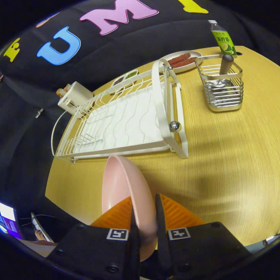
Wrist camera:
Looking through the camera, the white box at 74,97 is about 512 mm away.
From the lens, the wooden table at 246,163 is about 145 mm away.
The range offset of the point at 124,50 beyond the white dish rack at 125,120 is 155 mm.
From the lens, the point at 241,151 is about 159 mm away.
